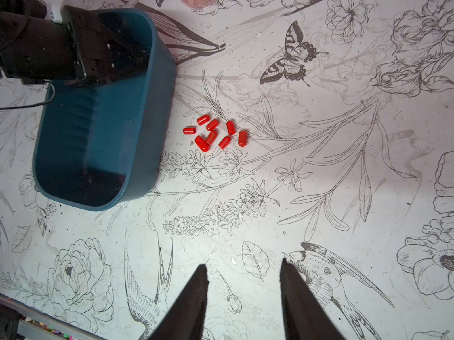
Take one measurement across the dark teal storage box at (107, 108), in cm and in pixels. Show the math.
Real size ~ 17.2 cm
Edge pixels: (55, 97), (167, 121)
Apparent size = sqrt((167 - 55)**2 + (121 - 97)**2) = 115 px
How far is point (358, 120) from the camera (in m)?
0.232
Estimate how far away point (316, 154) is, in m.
0.241
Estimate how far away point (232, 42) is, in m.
0.282
